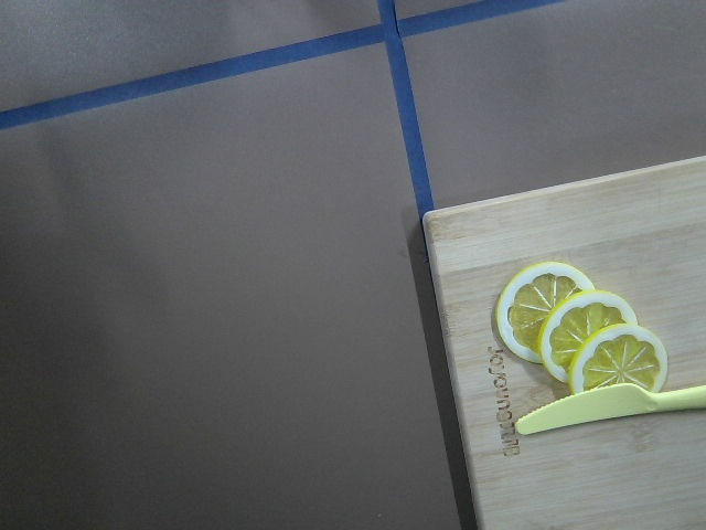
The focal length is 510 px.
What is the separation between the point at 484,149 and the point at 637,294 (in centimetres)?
12.6

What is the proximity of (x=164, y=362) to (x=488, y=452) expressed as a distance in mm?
213

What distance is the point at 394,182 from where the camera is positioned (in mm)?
315

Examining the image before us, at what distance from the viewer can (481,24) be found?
11.95 inches

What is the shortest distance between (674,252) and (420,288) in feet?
0.496

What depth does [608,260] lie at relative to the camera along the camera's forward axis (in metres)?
0.305

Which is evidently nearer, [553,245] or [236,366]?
[553,245]

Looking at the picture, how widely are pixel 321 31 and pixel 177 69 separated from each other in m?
0.090

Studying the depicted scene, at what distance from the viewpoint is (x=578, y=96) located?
307 millimetres

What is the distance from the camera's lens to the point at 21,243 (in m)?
0.323

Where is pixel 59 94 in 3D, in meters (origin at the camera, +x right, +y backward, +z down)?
(-0.180, -0.312, -0.106)

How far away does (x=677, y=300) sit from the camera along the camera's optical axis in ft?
1.009

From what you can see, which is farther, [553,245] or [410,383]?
[410,383]

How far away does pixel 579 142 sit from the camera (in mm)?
309

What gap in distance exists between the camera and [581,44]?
0.304 meters

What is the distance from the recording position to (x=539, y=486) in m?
0.323

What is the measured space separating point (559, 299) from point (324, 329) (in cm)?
14.3

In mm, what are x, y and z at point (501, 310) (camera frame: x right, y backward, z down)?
(88, -307, 26)

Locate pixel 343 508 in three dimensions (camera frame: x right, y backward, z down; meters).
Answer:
(-0.007, -0.339, 0.159)

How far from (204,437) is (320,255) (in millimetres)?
142

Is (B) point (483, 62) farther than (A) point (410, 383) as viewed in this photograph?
No
